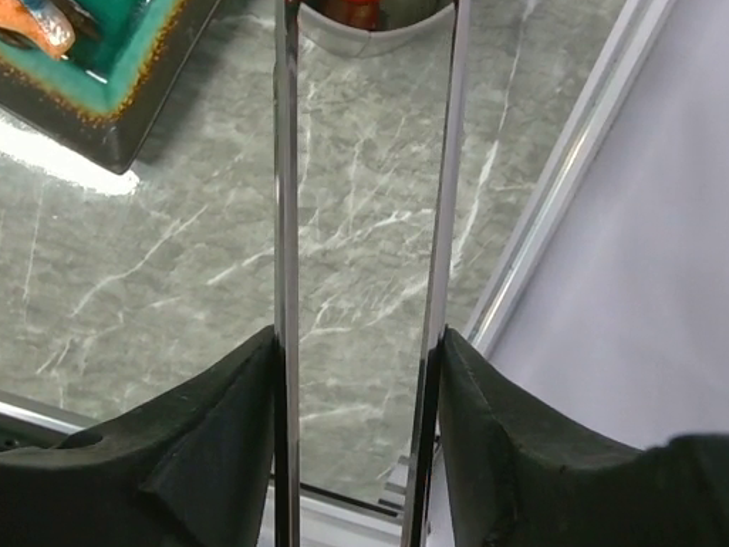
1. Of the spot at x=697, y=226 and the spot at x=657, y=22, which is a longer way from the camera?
The spot at x=657, y=22
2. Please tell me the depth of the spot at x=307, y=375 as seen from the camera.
Approximately 0.44 m
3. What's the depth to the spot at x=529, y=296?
Approximately 0.43 m
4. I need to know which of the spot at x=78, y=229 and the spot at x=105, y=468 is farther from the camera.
The spot at x=78, y=229
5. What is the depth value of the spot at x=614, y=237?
Approximately 0.36 m
